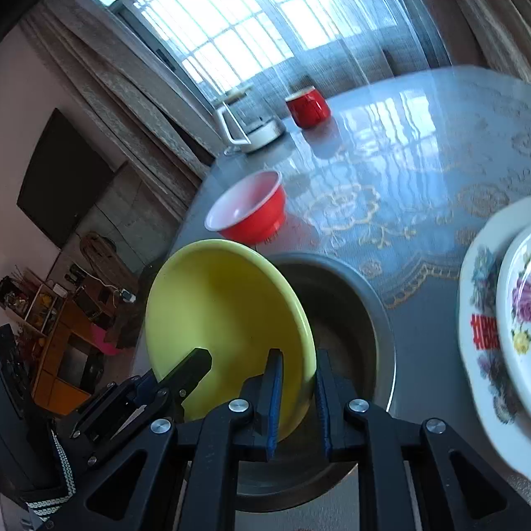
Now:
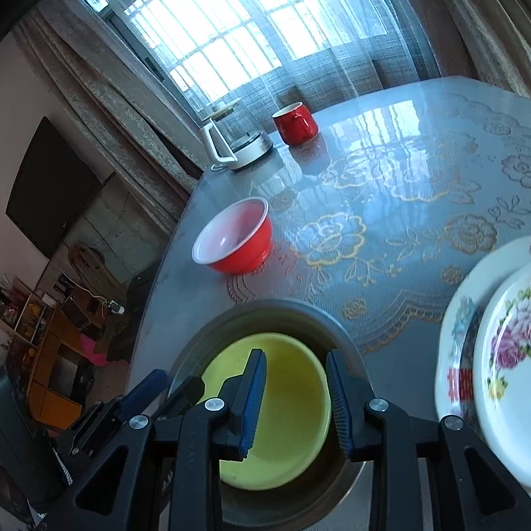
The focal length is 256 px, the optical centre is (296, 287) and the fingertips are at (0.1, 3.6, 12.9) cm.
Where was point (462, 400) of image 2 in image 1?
[488, 349]
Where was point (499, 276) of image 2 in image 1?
[514, 230]
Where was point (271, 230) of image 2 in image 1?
[284, 201]
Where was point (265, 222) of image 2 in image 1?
[279, 191]
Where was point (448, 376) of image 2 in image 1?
[472, 323]
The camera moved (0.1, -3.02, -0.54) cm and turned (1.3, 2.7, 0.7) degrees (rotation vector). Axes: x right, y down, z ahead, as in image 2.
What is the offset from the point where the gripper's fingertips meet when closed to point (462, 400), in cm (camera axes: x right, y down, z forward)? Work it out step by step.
Match in image 1: (488, 349)
Lens distortion: too large to triangulate
Estimated depth ≈ 11.0 cm
Right of the camera ≈ 9.3 cm
Down from the camera ≈ 6.3 cm
Offset = (right, down, depth) − fingertips = (9.3, 6.3, 11.0) − (0.1, 3.6, 12.9) = (9.2, 2.7, -1.9) cm
If I closed now, would that point be between the fingertips? no
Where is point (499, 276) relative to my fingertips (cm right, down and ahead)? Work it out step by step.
Match in image 1: (514, 230)
Lens distortion: too large to triangulate
Estimated depth ≈ 13.4 cm
Right of the camera ≈ 14.0 cm
Down from the camera ≈ -0.8 cm
Offset = (right, down, depth) − fingertips = (14.0, -0.8, 13.4) − (0.1, 3.6, 12.9) = (13.9, -4.4, 0.5) cm
If I closed now, would that point be between the fingertips? no
